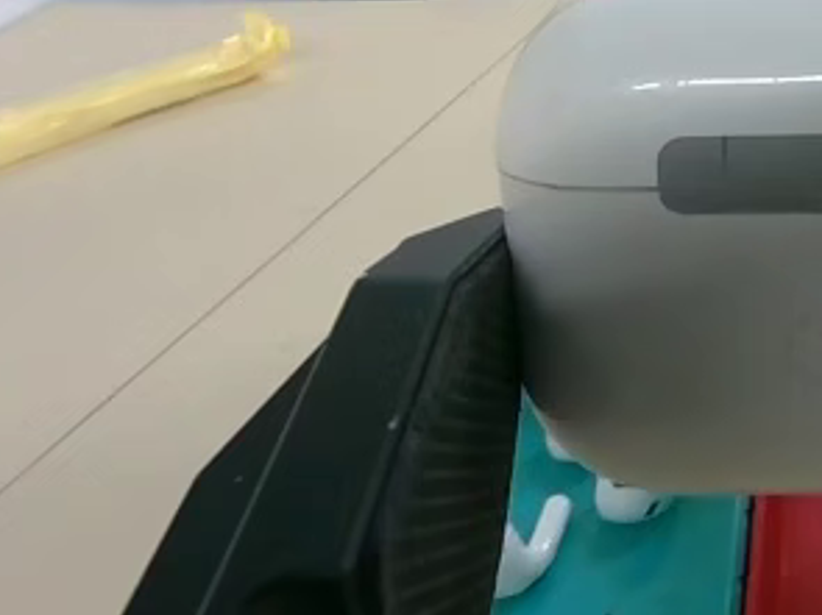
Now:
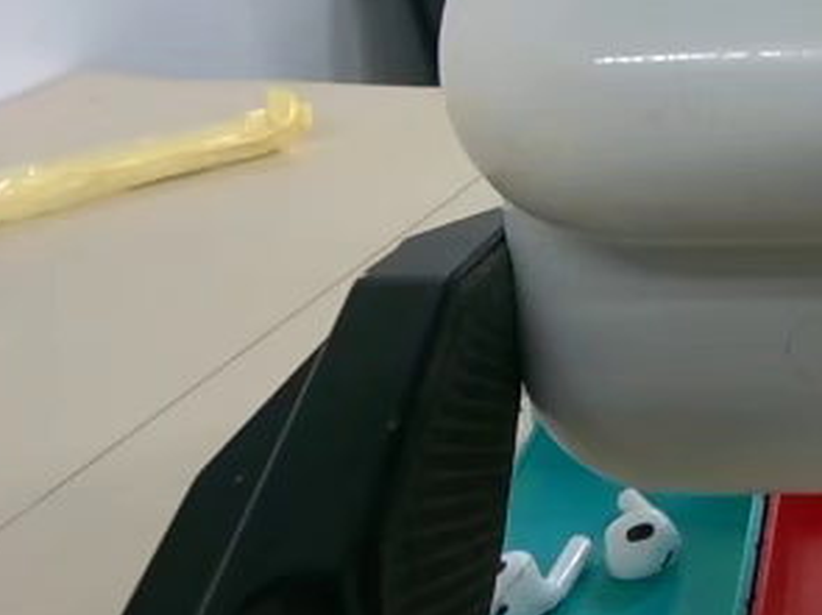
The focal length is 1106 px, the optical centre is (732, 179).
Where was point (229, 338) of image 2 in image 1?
[217, 286]
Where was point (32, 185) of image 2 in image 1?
[7, 133]
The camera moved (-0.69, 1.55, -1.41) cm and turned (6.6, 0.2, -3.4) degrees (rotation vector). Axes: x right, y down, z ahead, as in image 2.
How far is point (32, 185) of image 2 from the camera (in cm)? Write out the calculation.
In image 1: (7, 133)
Lens distortion: too large to triangulate
Depth ≈ 58.8 cm
